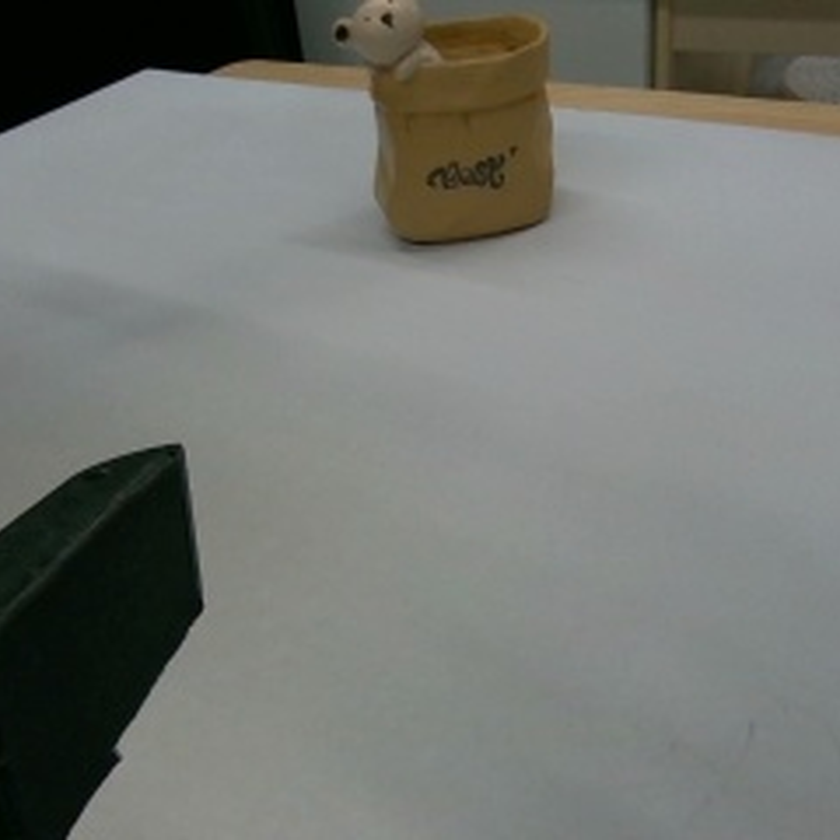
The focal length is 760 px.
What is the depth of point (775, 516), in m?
0.204
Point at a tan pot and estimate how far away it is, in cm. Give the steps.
Pixel: (467, 131)
Opposite edges: (376, 123), (551, 116)
Span in the image = sqrt((551 - 376)^2 + (123 - 116)^2) = 175 px
Physical span: about 7.2 cm
Distance from the camera = focal length * physical span / span in the image = 760 * 7.2 / 175 = 31.3 cm
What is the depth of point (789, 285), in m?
0.283
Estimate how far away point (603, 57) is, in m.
1.444
